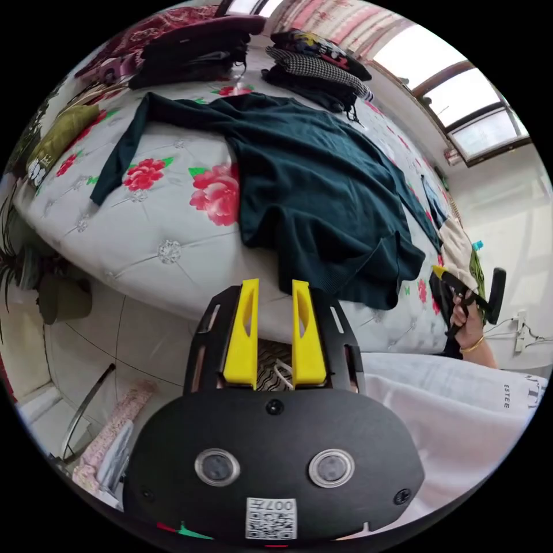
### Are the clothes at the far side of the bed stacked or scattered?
Stacked in piles

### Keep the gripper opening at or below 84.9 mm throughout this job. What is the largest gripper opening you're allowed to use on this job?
84.9 mm

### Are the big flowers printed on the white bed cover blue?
No, they're red or pink.

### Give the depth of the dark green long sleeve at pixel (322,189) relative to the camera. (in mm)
336

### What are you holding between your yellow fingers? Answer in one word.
Nothing

